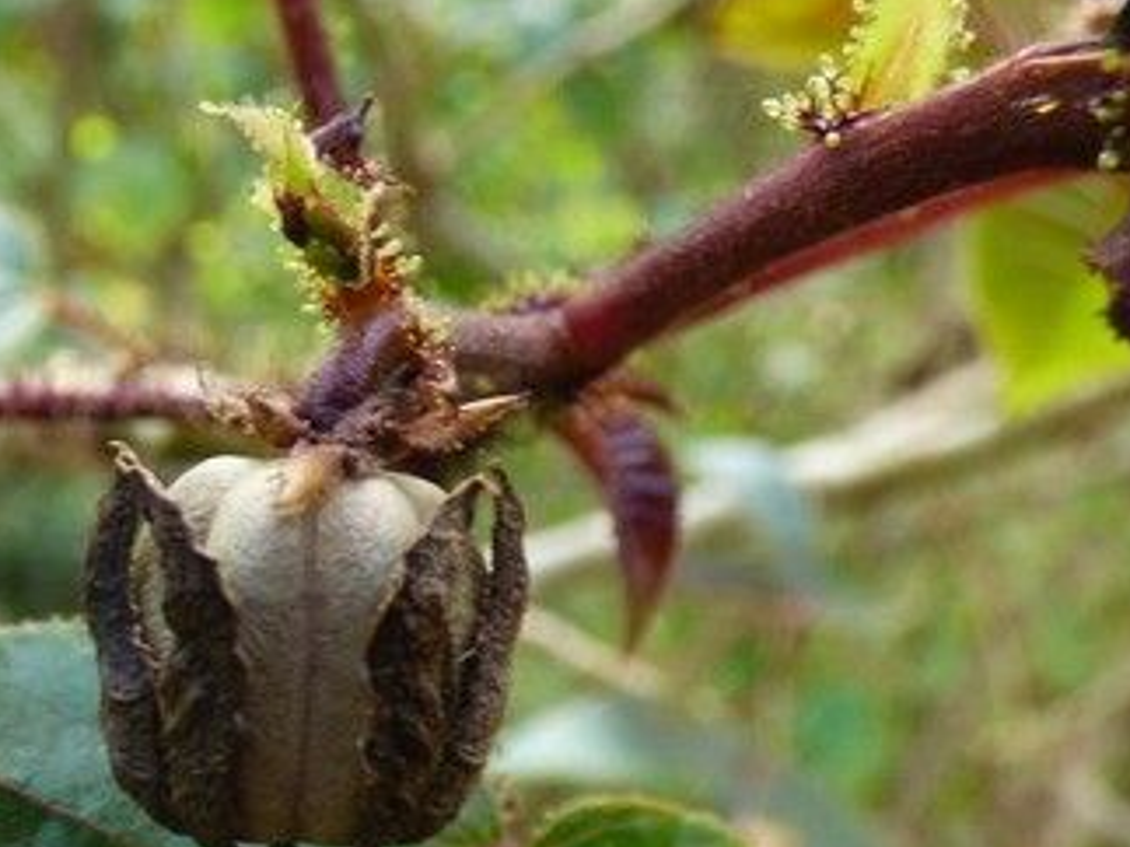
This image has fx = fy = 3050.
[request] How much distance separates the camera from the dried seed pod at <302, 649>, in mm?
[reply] Approximately 75 millimeters.
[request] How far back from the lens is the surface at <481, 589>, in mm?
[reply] Approximately 76 millimeters.
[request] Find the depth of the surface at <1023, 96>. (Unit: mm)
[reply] Approximately 78 millimeters.
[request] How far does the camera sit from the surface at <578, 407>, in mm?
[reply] Approximately 87 millimeters.
